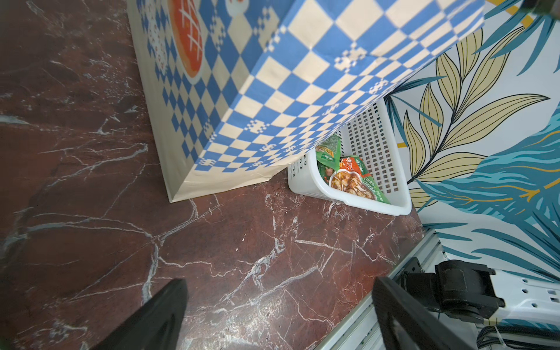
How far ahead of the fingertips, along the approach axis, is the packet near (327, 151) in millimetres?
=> 319 millimeters
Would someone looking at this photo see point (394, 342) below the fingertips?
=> yes
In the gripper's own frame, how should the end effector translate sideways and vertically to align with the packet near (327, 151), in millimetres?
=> 99 millimeters right, 55 millimeters down
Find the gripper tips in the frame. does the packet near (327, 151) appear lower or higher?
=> higher
